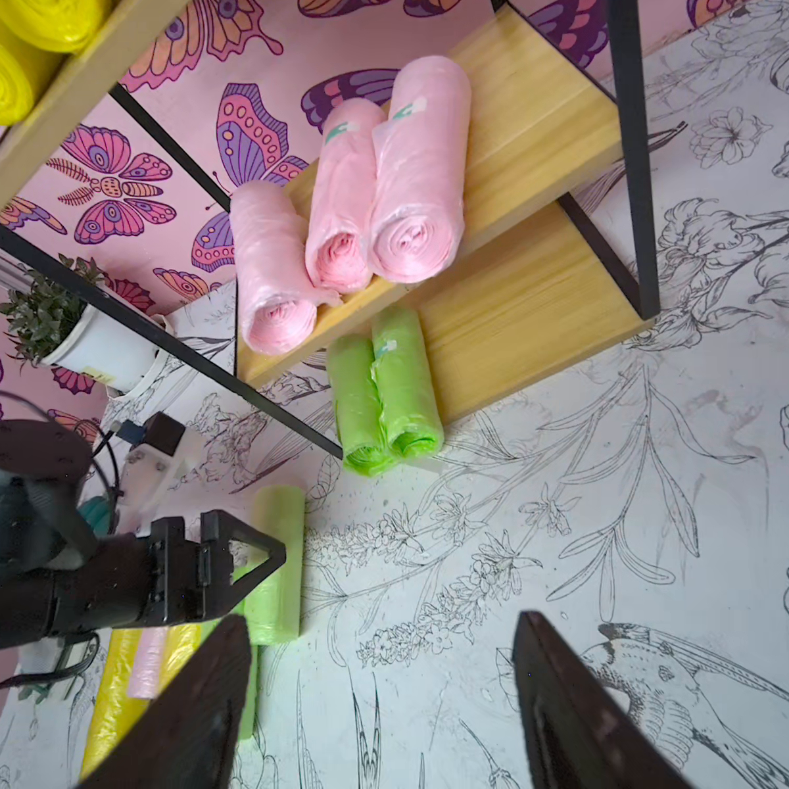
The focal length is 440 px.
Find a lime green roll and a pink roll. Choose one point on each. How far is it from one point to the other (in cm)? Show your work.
Lime green roll: at (358, 406), depth ≈ 40.9 cm
Pink roll: at (419, 141), depth ≈ 25.2 cm
Difference in the image plane ≈ 15.3 cm
Depth difference = 40.9 − 25.2 = 15.7 cm
Total distance = √(difference in the image plane² + depth difference²) = √(15.3² + 15.7²) = 21.9 cm
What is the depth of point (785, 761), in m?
0.231
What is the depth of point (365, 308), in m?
0.290
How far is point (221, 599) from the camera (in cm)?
30.3
